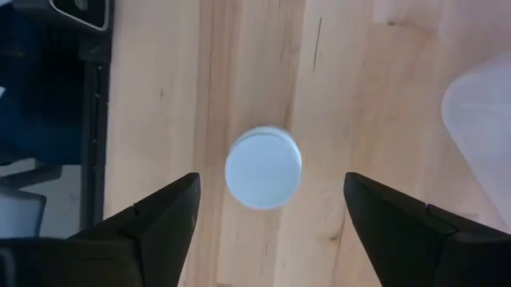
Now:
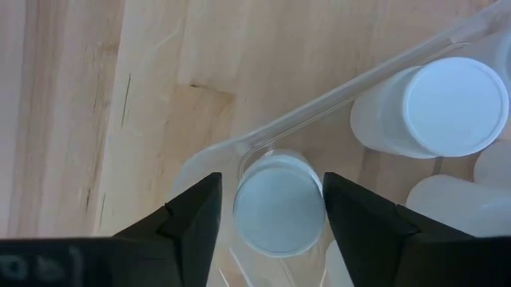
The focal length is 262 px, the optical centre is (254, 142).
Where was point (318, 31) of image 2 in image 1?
out of view
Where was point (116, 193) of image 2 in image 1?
[308, 140]
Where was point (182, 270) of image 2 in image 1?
on the gripper
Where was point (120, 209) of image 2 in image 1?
[313, 156]
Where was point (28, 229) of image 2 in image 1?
[212, 186]
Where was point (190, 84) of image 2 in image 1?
[387, 23]
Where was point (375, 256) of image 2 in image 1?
on the gripper
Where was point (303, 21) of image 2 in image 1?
out of view
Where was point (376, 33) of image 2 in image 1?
out of view
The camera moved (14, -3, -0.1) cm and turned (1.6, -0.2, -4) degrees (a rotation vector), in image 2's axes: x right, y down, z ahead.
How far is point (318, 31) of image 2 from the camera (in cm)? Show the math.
Match in image 1: out of view, so can't triangulate
Depth ≈ 16.7 cm
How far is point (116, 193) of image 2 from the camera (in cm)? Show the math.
Match in image 1: (308, 140)
Lens distortion: small
With the camera's turn undone = (308, 140) rotated by (-1.6, 0.2, 4) degrees = (309, 151)
Disparity in x = 309 − 116 = 193 px
Pixels from centre = 309 − 254 = 55 px
Depth = (focal length × move right − pixels from centre × move ahead) / disparity = (262 × 14 − 55 × (-0.1)) / 193 = (3668 − (-5.5)) / 193 = 3673.5 / 193 = 19.0 cm
